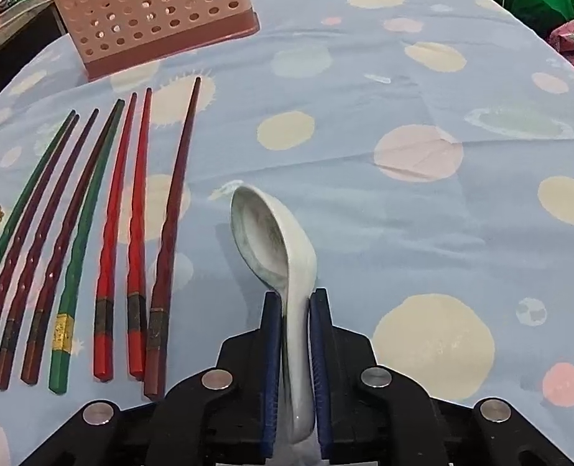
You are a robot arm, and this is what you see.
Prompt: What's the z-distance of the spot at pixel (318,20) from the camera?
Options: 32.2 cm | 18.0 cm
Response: 32.2 cm

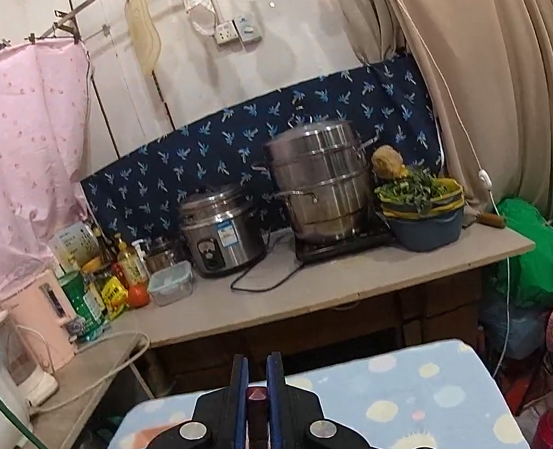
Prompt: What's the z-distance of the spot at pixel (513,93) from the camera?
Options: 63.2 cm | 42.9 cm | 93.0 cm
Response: 93.0 cm

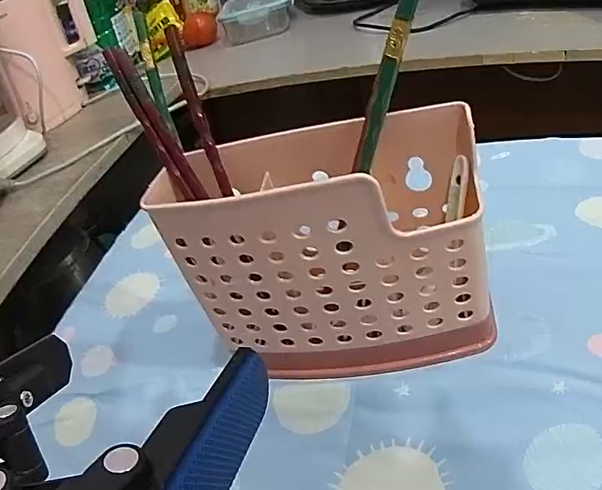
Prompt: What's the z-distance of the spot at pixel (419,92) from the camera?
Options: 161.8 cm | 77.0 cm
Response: 77.0 cm

